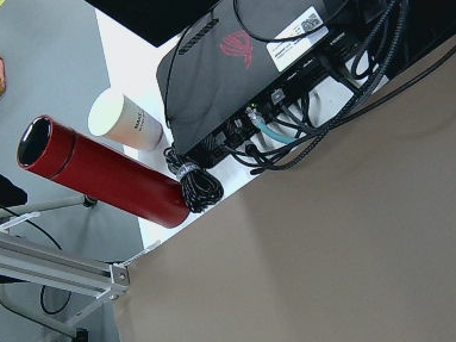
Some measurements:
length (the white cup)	10.7 centimetres.
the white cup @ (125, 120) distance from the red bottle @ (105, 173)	15.4 centimetres.
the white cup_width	6.1 centimetres.
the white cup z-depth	78.0 centimetres.
